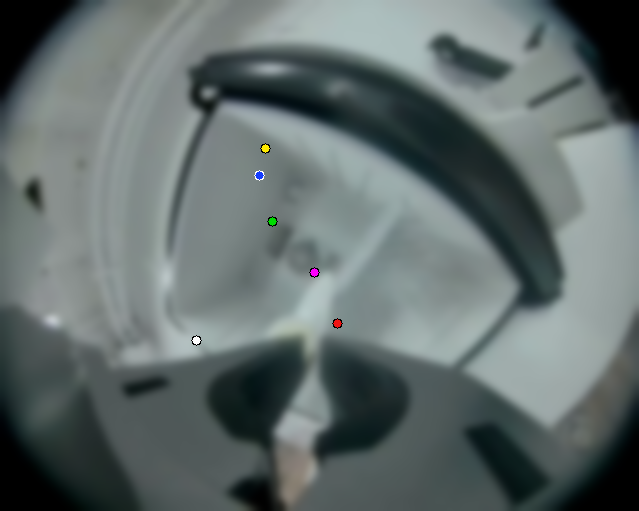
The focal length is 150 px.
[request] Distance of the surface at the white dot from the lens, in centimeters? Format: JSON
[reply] {"estimate_cm": 22.4}
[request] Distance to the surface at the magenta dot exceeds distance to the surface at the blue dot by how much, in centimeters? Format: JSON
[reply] {"estimate_cm": 11.0}
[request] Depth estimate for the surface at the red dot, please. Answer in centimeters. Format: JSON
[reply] {"estimate_cm": 38.8}
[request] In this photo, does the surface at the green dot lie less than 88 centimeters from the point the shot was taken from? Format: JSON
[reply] {"estimate": true}
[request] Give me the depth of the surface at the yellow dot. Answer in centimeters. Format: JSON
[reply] {"estimate_cm": 21.9}
